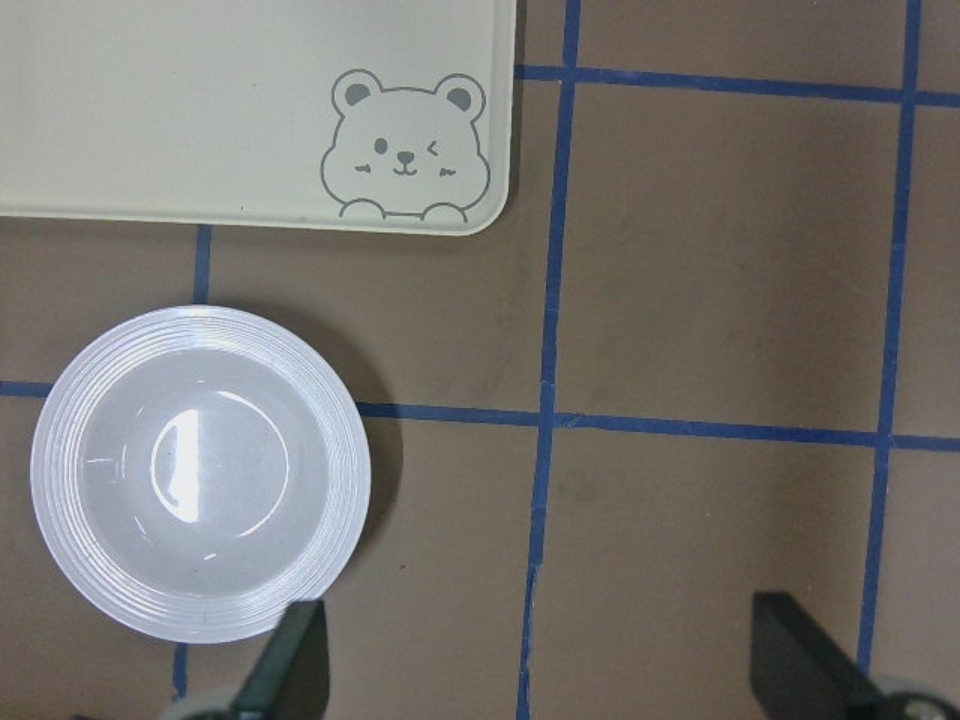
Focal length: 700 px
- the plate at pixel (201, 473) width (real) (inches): 9
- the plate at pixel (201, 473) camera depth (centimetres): 48
